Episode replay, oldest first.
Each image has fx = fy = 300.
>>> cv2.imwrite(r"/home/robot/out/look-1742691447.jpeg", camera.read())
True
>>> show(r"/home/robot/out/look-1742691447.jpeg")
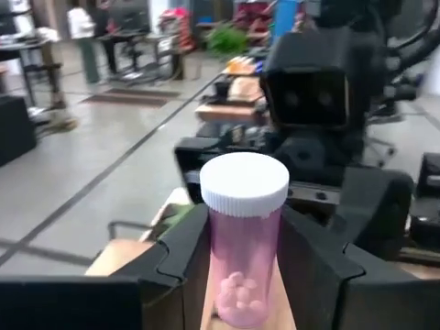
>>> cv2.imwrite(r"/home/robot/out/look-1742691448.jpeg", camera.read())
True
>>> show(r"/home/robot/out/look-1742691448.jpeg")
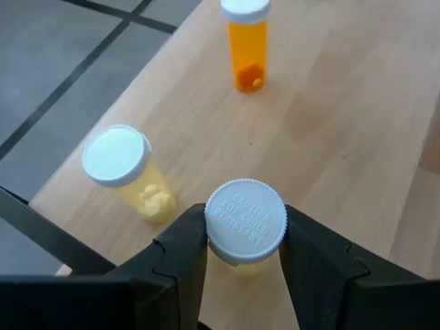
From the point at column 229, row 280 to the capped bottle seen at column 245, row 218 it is 0.07 metres.
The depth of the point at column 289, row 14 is 0.23 metres.
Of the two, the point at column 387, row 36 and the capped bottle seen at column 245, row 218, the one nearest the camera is the capped bottle seen at column 245, row 218.
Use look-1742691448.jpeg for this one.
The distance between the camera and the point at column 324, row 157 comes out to 0.17 metres.
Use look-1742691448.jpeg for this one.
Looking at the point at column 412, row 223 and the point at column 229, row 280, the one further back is the point at column 412, row 223.
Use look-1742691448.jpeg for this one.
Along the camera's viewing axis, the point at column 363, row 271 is 0.06 metres out.
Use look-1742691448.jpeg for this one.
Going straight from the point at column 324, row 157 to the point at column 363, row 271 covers 0.12 metres.
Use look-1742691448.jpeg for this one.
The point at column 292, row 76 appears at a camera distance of 0.20 metres.
